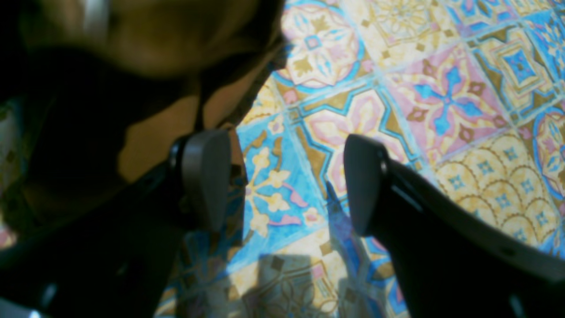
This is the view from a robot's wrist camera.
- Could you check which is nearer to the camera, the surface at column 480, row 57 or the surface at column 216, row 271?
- the surface at column 216, row 271
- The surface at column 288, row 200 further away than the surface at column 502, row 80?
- no
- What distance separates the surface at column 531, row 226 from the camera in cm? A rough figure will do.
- 18 centimetres
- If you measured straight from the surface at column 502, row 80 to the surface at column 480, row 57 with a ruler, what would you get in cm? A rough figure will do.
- 3 centimetres
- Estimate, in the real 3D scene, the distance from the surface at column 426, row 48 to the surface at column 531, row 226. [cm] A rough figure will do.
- 16 centimetres
